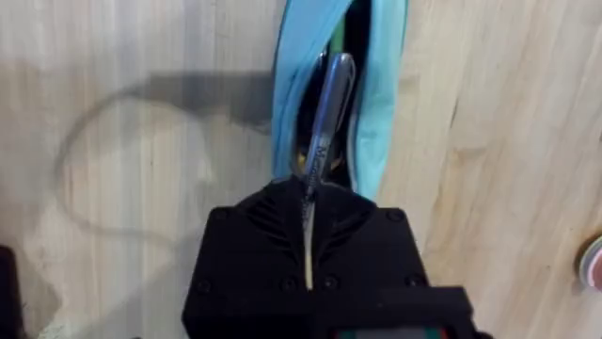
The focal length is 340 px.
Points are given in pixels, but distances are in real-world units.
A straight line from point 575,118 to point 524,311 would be 0.245 m long.
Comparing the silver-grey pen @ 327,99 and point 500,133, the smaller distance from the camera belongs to the silver-grey pen @ 327,99.
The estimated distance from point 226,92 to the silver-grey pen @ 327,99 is 0.126 m.
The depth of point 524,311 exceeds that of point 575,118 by 0.069 m.
